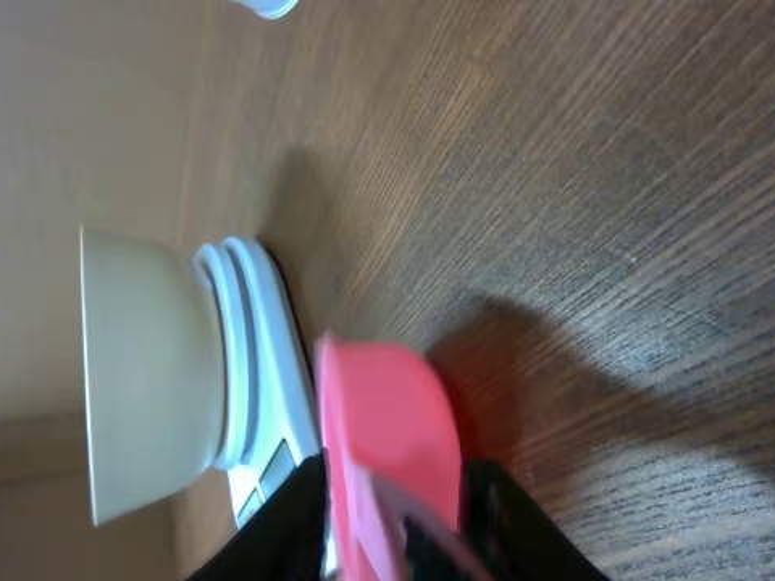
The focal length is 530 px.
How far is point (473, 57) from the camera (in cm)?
15.4
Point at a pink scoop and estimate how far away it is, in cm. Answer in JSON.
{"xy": [388, 392], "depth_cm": 14.1}
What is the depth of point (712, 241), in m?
0.098
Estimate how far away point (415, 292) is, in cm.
18.8
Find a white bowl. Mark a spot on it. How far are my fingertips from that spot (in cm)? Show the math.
Where the fingertips would meet: at (401, 481), depth ≈ 9.5 cm
White bowl: at (155, 372), depth ≈ 24.8 cm
Forward = object depth - fingertip depth = 24.8 - 9.5 = 15.3 cm
Right of the fingertips ≈ -11.7 cm
Down from the fingertips ≈ 0.4 cm
Total distance = sqrt(forward^2 + right^2 + down^2) = sqrt(15.3^2 + (-11.7)^2 + 0.4^2) = 19.3 cm
